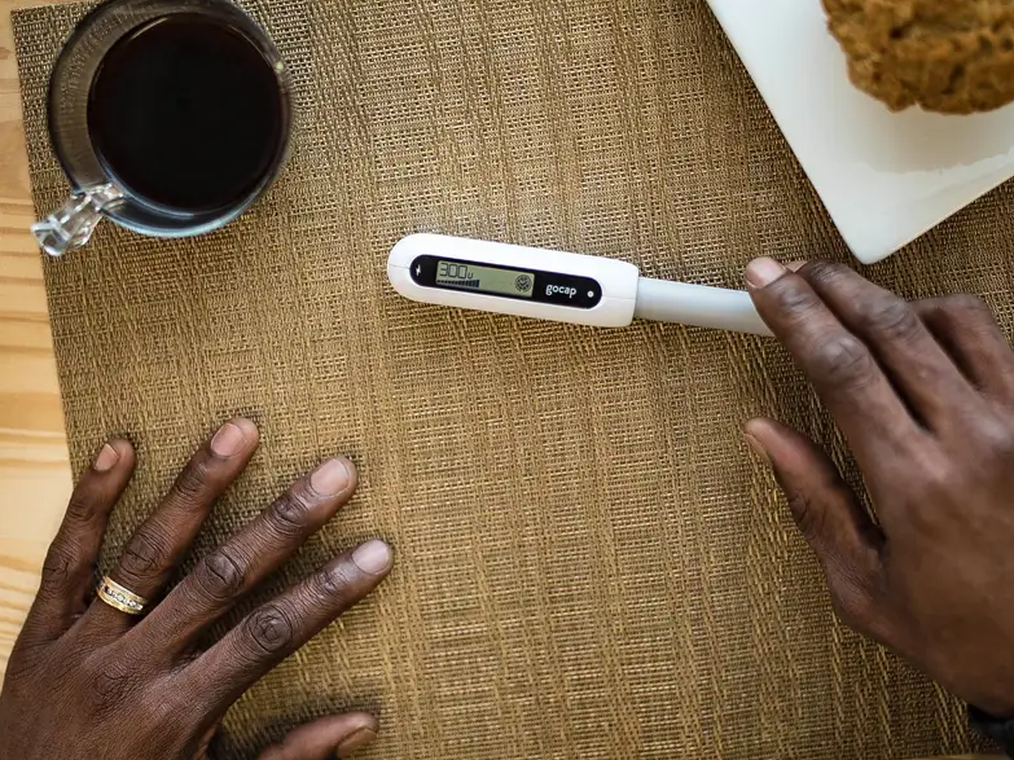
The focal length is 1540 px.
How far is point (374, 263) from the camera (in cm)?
58.5
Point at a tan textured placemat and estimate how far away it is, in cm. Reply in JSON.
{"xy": [575, 433], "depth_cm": 58.7}
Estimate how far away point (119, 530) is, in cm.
59.2
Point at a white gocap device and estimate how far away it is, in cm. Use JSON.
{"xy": [557, 285], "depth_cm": 55.8}
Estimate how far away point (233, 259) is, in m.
0.588
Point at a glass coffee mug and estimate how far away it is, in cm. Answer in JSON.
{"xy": [165, 117], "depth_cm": 54.7}
